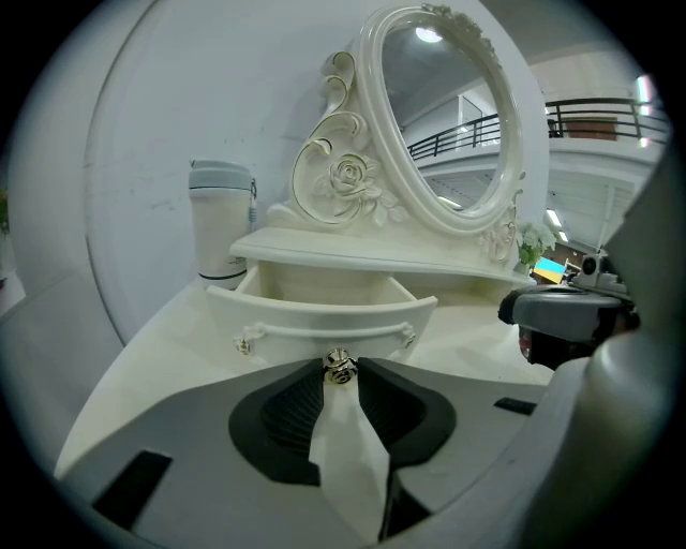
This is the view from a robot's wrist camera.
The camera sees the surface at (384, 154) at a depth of 0.226 m.
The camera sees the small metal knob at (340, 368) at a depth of 0.100 m.
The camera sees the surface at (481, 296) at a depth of 0.376 m.
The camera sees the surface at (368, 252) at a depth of 0.179 m.
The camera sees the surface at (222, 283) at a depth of 0.204 m.
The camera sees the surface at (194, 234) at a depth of 0.174 m.
